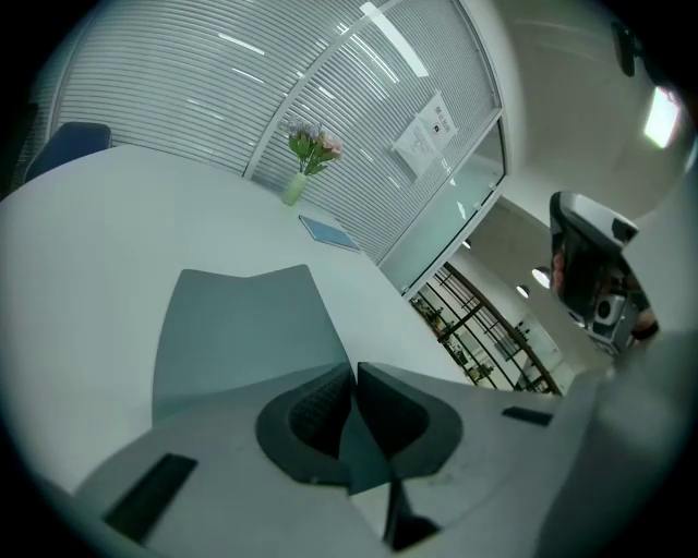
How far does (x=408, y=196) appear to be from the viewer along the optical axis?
99.1 cm

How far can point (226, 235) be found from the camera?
237 mm

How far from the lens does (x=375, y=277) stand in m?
0.50

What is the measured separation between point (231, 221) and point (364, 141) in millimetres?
736

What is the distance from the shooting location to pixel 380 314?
34.3 centimetres

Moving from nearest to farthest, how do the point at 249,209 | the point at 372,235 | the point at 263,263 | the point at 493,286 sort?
the point at 263,263, the point at 249,209, the point at 372,235, the point at 493,286

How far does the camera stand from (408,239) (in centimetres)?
138.0

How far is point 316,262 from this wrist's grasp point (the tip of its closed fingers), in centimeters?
28.1

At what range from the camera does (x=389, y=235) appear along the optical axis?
3.857 feet

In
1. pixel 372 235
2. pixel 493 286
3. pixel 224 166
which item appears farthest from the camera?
pixel 493 286

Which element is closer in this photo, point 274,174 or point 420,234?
point 274,174

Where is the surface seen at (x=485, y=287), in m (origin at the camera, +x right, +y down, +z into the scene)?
(4.490, 0.222, 4.580)

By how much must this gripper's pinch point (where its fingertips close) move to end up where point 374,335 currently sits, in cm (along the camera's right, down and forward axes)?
(3.2, 4.2, 16.6)

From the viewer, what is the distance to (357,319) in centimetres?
28.2

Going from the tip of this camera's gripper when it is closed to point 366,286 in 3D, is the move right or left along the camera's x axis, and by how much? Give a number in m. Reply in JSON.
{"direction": "right", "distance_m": 0.031}

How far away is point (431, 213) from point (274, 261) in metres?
1.39

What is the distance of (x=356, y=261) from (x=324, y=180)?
49.1 cm

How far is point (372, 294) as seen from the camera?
1.298 ft

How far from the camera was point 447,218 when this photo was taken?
4.626 ft

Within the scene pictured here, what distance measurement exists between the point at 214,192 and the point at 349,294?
432mm

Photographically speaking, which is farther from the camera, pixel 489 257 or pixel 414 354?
pixel 489 257

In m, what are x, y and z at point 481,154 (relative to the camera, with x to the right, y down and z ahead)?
(1.134, -1.108, 0.985)

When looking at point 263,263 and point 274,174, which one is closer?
point 263,263

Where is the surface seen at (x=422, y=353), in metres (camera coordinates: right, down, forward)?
(0.151, 0.156, 0.316)

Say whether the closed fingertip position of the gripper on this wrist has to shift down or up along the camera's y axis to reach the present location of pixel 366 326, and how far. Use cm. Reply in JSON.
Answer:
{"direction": "down", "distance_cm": 2.8}

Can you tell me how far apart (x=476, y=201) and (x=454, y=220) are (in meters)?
0.37

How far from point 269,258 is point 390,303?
0.31 meters
